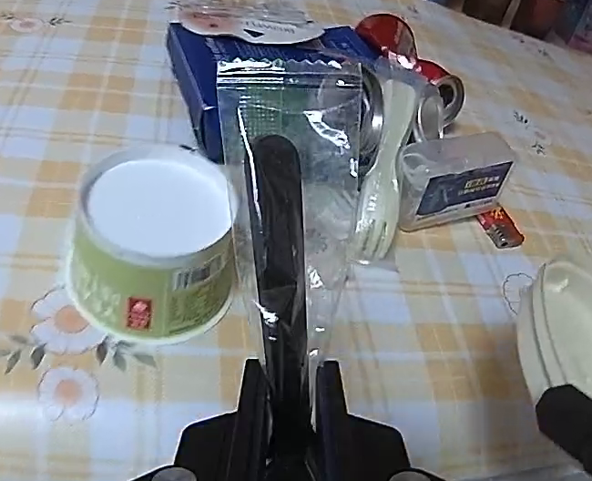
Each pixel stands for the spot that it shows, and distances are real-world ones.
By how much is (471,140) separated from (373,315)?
0.127m

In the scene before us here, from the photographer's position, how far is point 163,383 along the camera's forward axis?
9.23 inches

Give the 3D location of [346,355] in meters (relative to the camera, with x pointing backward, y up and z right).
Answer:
(-0.270, -0.056, 0.025)

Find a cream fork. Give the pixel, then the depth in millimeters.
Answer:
(383, 191), 318 millimeters

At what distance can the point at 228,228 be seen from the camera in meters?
0.236

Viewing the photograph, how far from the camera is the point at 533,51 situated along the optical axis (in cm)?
67.9

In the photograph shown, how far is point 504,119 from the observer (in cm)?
49.6

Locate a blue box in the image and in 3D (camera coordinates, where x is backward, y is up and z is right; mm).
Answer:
(201, 73), at (-336, 104, -59)

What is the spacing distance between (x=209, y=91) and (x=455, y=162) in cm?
15.2

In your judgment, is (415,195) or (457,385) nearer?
(457,385)

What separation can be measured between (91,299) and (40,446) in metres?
0.071

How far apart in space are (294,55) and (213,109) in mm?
108

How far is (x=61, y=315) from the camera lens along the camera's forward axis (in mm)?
243

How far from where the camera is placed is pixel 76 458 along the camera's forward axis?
209 millimetres

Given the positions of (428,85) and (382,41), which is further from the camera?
(382,41)

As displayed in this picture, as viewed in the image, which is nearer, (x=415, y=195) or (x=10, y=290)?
(x=10, y=290)

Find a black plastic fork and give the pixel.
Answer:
(279, 219)

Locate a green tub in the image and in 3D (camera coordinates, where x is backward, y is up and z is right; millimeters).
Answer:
(151, 255), at (-218, -6, -57)

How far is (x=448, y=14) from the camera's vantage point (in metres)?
0.676

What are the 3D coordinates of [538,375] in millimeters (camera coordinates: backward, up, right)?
(-164, -43, 78)

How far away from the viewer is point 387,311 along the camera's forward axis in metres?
0.297

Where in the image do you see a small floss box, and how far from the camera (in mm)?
(461, 182), 324 mm

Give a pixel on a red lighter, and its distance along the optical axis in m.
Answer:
(502, 228), 0.369 m
